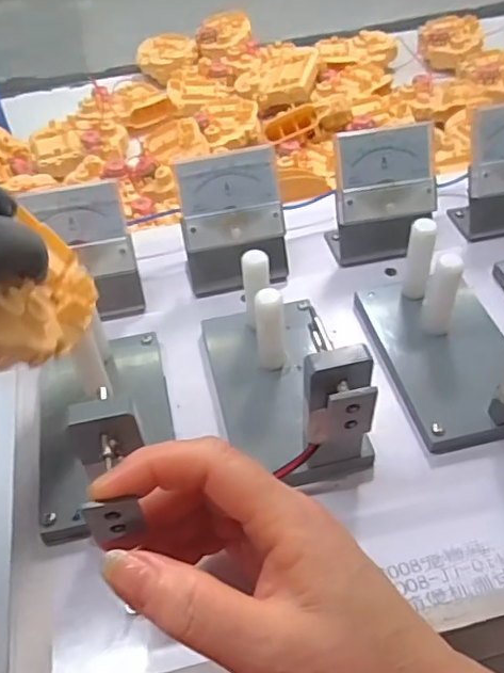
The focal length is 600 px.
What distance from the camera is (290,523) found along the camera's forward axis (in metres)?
0.207

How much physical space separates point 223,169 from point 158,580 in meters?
0.262

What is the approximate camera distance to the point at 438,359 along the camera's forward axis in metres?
0.341

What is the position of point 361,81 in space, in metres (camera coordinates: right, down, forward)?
(0.122, -0.282, 0.687)

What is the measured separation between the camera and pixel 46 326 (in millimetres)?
269

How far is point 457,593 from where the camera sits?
258mm

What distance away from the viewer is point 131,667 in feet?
0.799

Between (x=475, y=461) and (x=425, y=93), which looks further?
(x=425, y=93)

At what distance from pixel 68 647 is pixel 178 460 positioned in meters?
0.113

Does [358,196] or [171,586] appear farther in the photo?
[358,196]

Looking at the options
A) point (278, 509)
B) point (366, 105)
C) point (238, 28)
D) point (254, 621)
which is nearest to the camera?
point (254, 621)

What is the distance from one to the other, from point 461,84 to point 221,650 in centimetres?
65.6

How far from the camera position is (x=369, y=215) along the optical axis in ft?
1.294

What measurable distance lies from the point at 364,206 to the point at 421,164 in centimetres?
4.4

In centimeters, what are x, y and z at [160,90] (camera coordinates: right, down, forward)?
(-10.4, -28.0, 70.6)

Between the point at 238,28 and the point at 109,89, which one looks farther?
the point at 238,28

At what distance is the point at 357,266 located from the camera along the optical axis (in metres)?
0.414

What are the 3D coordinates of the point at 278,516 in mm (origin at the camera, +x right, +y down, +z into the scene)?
(9, 63, 207)

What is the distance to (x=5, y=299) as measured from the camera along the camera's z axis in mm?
240

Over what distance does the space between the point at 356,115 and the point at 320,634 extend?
549 millimetres

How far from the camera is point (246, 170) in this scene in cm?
37.9

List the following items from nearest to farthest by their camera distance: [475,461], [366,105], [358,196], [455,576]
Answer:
[455,576] → [475,461] → [358,196] → [366,105]

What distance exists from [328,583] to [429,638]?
0.154 ft
